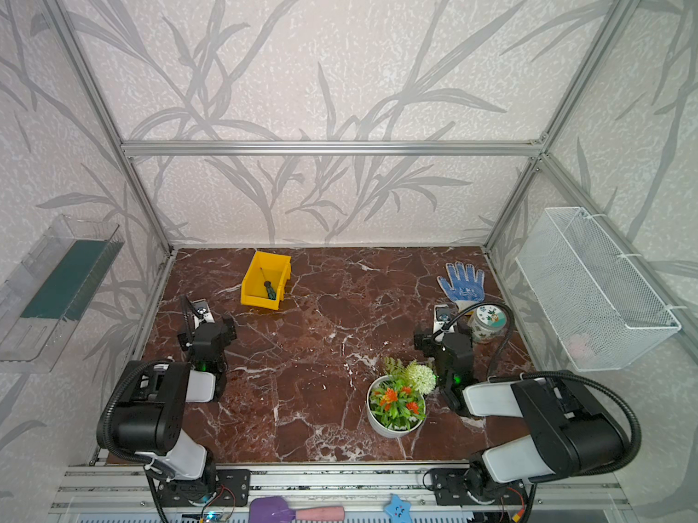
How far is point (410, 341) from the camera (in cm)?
99.6
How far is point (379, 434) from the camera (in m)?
0.808
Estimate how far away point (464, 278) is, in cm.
114.1
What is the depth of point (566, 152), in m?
0.912
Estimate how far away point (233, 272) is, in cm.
116.5
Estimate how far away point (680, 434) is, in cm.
63.1
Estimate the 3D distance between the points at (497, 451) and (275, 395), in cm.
51.4
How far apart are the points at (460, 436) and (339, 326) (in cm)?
42.0
